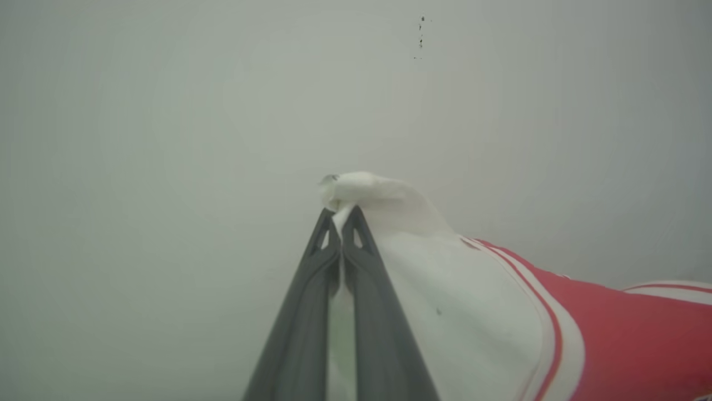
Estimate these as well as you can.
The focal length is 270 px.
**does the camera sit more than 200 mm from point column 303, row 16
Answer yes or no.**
yes

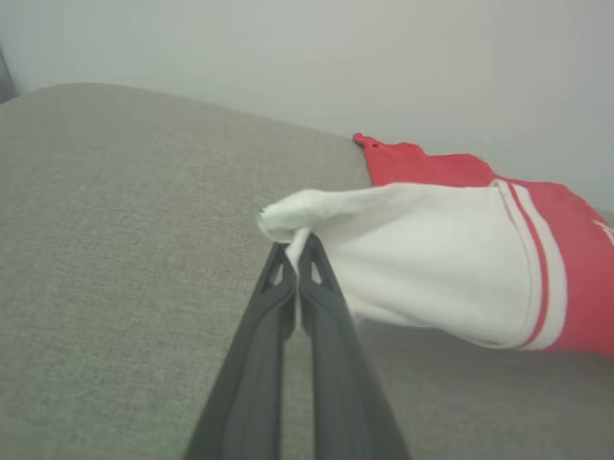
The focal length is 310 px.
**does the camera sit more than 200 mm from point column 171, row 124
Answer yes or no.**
yes

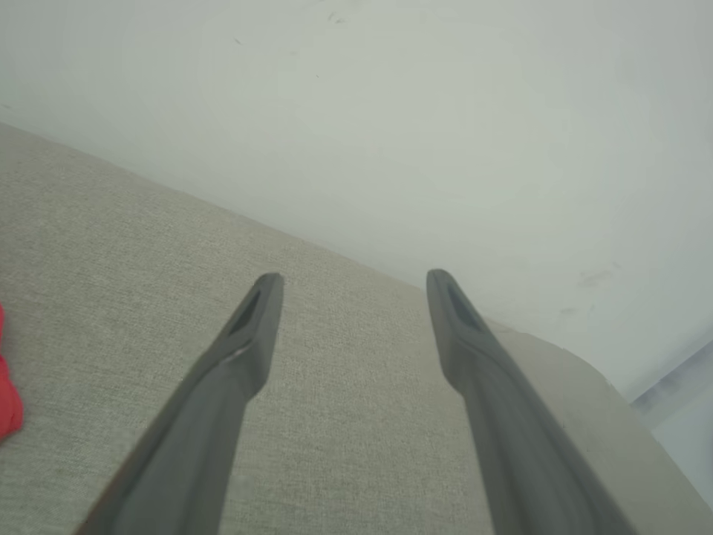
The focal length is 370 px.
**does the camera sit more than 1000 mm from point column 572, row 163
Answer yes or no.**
no

